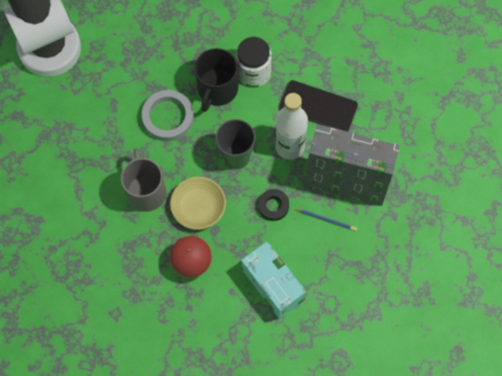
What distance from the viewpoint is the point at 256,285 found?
2.122m

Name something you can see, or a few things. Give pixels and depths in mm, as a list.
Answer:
- phone (323, 106): 2270 mm

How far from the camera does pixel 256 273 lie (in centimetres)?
208.9

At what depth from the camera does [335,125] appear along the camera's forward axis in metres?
2.255

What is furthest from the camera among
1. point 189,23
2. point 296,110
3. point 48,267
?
point 189,23

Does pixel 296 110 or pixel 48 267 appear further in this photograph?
pixel 48 267

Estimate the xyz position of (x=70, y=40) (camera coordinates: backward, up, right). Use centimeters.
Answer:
(-229.6, 30.9, -37.8)

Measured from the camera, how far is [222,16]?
2349mm

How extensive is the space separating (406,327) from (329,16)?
0.688m

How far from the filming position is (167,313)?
2.139 metres

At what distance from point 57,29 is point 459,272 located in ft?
3.047

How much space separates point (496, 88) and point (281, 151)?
0.476 metres

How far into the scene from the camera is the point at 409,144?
7.379 ft

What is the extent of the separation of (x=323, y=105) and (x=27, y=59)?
2.039ft

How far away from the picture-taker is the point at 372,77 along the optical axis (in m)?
2.299

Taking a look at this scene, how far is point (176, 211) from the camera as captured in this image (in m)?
2.189

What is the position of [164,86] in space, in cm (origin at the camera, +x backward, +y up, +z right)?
(-229.7, 21.3, -18.1)
